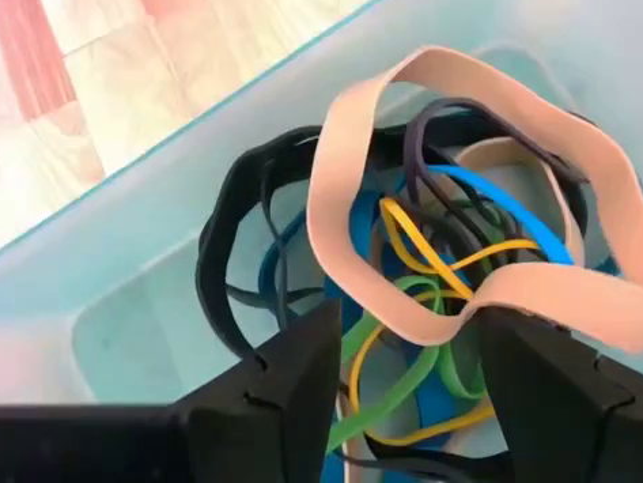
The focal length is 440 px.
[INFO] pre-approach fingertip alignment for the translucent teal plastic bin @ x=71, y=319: Left: 14 cm, down: 4 cm.
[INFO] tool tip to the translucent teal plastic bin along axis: 7 cm.
